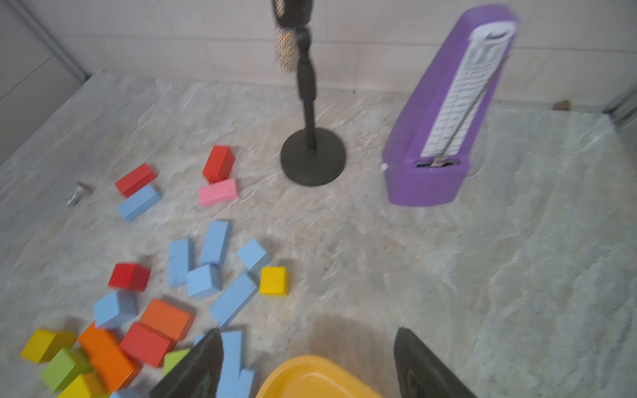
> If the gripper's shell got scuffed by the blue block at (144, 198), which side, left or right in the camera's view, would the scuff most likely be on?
Left.
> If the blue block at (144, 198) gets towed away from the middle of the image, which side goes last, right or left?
Right.
